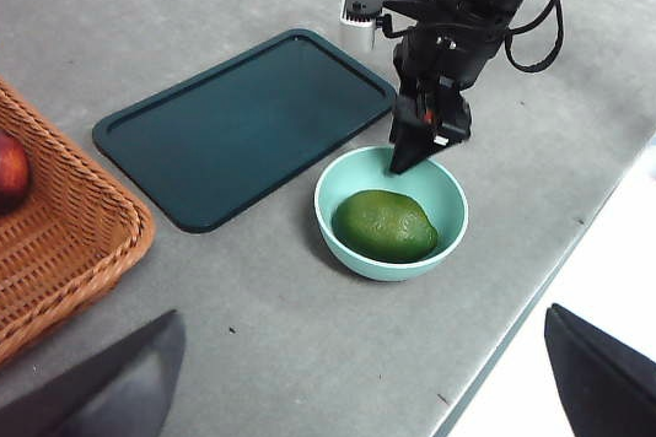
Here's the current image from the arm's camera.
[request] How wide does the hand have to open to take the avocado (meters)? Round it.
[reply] 0.06 metres
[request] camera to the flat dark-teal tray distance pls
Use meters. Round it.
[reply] 0.52 metres
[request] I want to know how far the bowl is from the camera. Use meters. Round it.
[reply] 0.44 metres
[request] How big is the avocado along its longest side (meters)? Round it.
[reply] 0.09 metres
